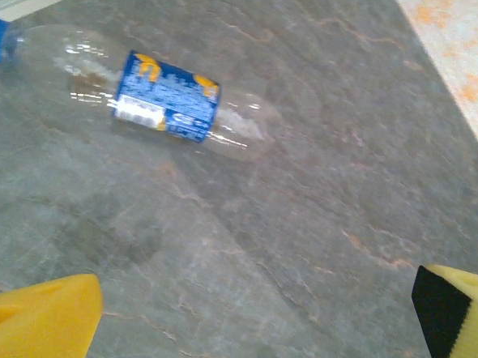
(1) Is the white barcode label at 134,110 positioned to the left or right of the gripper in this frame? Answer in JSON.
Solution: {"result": "left"}
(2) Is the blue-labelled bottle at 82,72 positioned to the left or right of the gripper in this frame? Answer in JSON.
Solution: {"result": "left"}
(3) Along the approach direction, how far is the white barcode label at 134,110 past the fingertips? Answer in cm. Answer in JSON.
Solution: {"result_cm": 17.0}
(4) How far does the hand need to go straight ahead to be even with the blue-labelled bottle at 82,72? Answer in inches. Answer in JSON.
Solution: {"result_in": 6.7}
